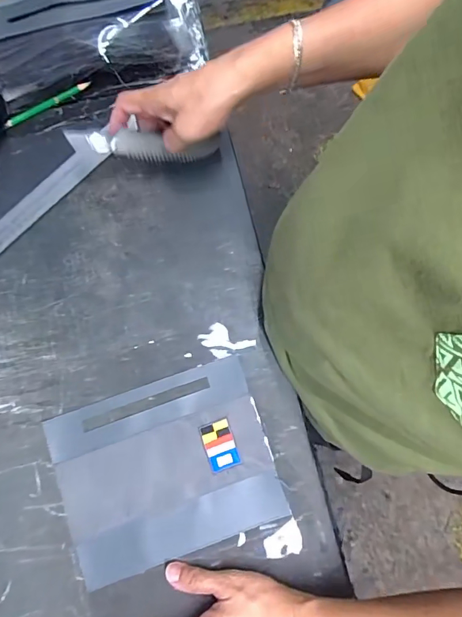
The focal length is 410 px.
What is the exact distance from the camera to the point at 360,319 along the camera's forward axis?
0.27 m

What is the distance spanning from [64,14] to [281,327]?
44.4 cm

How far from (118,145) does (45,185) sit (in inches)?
4.60

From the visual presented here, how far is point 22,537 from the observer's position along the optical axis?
0.42 metres

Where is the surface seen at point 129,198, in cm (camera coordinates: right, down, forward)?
(-12.2, -13.3, 49.1)

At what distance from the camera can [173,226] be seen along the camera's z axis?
0.49m

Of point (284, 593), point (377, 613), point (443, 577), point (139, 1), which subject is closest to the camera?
point (377, 613)

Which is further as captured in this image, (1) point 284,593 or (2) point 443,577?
(2) point 443,577

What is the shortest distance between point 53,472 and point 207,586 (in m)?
0.19

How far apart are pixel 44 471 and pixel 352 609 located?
1.071 feet

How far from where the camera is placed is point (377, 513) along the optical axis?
123.5cm

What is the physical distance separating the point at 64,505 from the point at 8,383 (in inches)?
5.68

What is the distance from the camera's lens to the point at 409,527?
1.23m

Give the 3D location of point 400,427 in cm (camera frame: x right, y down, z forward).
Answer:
(11.9, 8.3, 28.4)

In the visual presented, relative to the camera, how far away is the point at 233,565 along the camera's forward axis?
16.45 inches

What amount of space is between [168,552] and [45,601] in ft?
0.44

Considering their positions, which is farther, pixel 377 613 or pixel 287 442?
pixel 287 442

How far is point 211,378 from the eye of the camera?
0.45 m

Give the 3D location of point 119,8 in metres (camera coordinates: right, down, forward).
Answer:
(-0.131, -0.353, 0.479)

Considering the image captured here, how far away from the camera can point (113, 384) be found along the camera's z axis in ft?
1.47

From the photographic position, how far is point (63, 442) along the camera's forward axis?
1.430 feet

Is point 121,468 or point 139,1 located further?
point 139,1

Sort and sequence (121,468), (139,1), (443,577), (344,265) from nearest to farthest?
(344,265) → (121,468) → (139,1) → (443,577)
